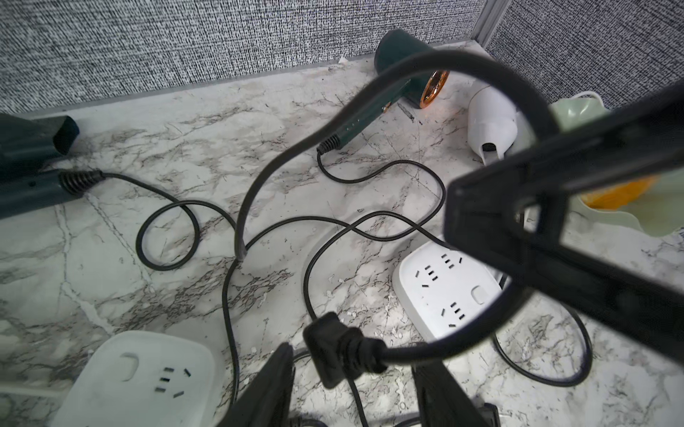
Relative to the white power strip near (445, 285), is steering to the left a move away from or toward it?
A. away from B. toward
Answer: A.
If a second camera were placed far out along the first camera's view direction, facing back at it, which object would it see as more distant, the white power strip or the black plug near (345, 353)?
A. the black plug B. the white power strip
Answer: A.
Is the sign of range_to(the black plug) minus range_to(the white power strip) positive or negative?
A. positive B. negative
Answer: B.
